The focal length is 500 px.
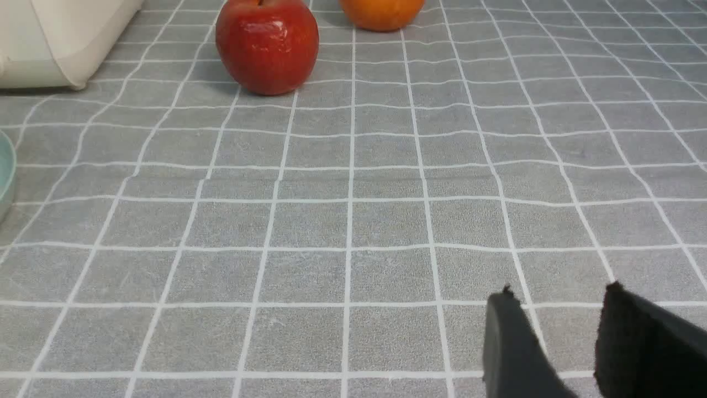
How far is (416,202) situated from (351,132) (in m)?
0.10

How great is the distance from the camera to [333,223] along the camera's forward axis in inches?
12.60

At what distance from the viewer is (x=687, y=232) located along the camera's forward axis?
12.13 inches

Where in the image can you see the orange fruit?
(381,10)

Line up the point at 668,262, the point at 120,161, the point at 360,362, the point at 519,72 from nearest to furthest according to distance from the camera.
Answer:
the point at 360,362 < the point at 668,262 < the point at 120,161 < the point at 519,72

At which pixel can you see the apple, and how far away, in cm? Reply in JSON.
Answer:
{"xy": [267, 44], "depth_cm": 38.4}

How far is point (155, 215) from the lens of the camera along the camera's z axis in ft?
1.07

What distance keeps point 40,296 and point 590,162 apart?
1.182ft

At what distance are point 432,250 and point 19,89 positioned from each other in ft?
1.28

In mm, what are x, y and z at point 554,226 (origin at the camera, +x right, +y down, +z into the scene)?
(119, 12, 314)

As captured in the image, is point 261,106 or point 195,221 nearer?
point 195,221

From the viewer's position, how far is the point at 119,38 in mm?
523

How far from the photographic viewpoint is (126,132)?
0.40 metres

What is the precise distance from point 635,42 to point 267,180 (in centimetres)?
40.2

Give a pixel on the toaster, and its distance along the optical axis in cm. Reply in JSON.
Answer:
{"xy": [61, 38], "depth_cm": 39.3}

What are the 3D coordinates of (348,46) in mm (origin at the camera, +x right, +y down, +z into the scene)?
(-16, -163, 504)

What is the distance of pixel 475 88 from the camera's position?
44.1cm

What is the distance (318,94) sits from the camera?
436mm

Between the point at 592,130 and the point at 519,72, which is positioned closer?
the point at 592,130

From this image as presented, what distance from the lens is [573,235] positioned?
0.31m
